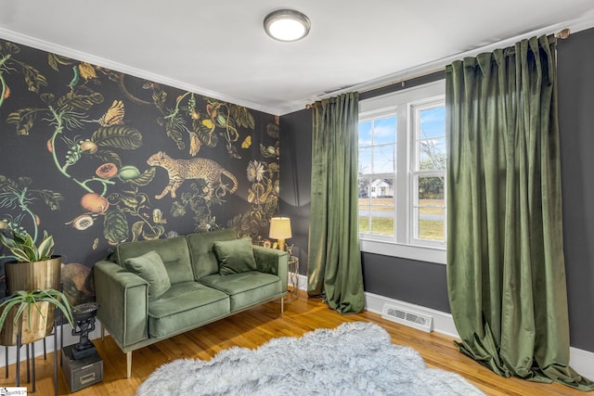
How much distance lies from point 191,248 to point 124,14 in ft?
7.13

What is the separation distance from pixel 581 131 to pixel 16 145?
14.2 feet

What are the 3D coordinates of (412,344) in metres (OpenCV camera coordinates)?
(1.03, 1.31, 2.64)

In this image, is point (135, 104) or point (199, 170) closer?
point (135, 104)

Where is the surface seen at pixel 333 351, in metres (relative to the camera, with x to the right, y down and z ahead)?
(0.31, 1.28, 2.48)

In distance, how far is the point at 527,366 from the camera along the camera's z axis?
85.6 inches

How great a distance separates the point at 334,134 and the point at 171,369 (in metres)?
2.83

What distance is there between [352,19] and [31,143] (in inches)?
108

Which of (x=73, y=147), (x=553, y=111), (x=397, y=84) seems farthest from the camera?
(x=397, y=84)

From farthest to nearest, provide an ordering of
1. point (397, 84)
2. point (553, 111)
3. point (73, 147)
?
point (397, 84) → point (73, 147) → point (553, 111)

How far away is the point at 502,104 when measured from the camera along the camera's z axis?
2393mm

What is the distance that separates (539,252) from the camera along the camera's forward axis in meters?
2.26

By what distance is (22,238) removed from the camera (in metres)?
2.15

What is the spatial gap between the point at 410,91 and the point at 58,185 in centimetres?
342

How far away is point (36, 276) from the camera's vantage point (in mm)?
2078

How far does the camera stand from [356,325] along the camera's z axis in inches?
117

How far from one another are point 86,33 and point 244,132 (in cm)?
196

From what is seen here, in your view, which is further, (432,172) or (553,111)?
(432,172)

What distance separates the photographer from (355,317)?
322 cm

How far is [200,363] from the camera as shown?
2287mm

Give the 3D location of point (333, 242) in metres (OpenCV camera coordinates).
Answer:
(0.44, 0.53, 3.55)

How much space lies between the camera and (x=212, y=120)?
3.64 metres

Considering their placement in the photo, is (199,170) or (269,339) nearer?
(269,339)
